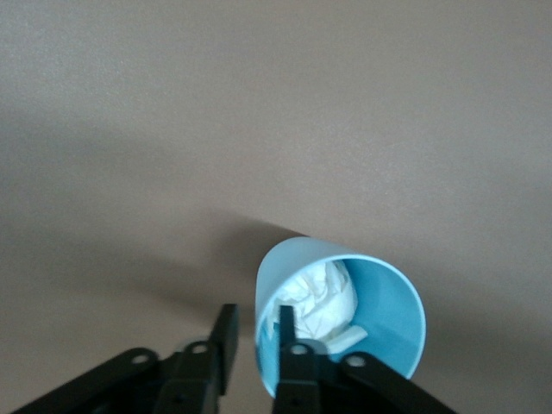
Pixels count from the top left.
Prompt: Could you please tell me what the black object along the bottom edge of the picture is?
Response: It is the robot's two-fingered gripper.

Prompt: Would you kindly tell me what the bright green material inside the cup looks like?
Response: The material inside the cup is actually white rather than green, and it looks soft and crumpled.

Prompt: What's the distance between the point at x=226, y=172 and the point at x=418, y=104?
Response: 12.9 cm

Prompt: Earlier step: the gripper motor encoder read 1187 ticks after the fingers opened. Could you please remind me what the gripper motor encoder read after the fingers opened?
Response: The gripper motor encoder read 1187 ticks.

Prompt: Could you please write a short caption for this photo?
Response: A black robot gripper is beside a light blue cup holding crumpled white material on a plain greyish surface.

